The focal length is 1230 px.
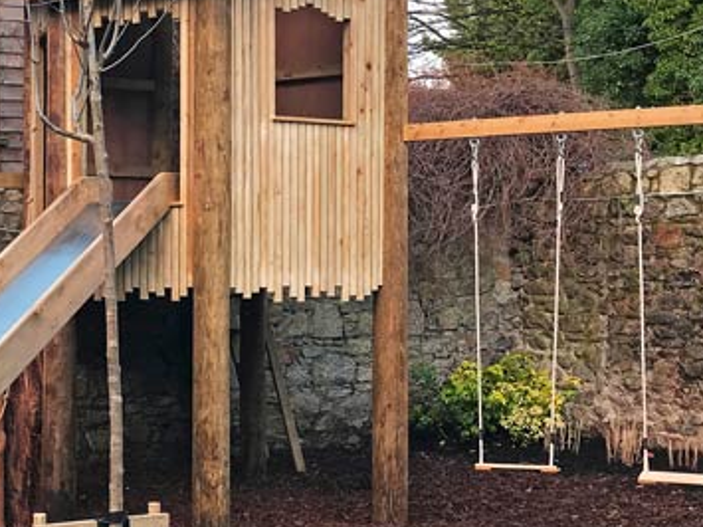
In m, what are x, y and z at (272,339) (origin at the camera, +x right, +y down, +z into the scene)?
(-0.63, 0.60, 9.70)

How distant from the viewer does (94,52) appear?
5.16 m

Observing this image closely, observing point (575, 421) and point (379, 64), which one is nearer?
point (379, 64)

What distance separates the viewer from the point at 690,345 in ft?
35.2

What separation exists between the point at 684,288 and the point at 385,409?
386cm

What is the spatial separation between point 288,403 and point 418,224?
273 cm

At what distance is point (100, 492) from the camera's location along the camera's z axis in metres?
8.66

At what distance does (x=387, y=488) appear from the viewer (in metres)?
8.01

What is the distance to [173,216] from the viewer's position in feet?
23.5

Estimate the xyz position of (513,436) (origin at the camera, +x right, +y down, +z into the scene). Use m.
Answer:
(1.38, 1.50, 10.91)

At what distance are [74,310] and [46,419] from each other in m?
1.50

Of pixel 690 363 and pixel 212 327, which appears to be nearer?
pixel 212 327

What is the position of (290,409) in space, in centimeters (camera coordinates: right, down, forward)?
(-48, 115, 969)

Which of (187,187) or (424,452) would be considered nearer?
(187,187)

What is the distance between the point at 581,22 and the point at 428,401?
981 cm

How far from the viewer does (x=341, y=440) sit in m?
11.0

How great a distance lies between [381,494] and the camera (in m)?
8.03

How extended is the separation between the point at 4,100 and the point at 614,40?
35.0ft

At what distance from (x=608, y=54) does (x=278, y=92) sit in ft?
33.1

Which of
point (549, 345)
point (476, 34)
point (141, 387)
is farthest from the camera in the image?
point (476, 34)

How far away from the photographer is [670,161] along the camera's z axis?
35.7 ft

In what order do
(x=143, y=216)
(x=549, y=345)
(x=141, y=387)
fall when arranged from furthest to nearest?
(x=549, y=345)
(x=141, y=387)
(x=143, y=216)

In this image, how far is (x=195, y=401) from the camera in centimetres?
710
